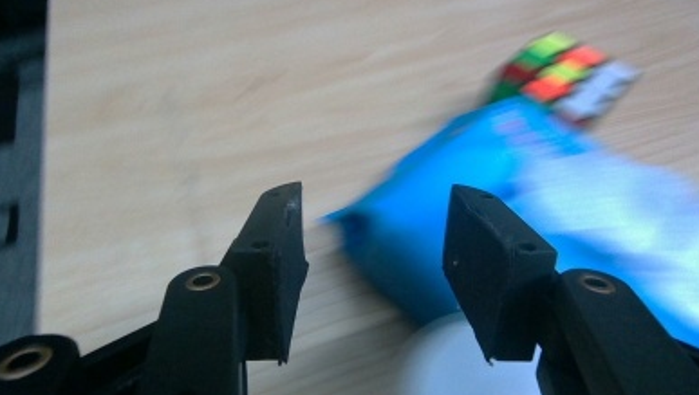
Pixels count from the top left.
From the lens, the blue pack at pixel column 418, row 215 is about 16.9 cm away.
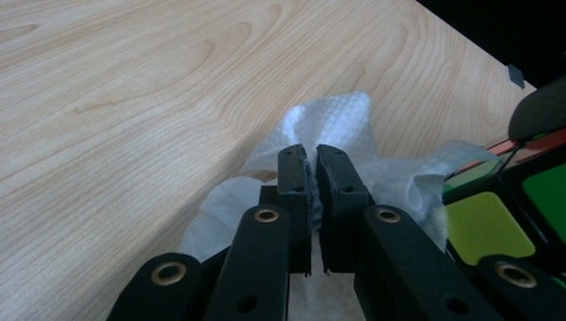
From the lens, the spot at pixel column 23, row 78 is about 13.9 cm away.
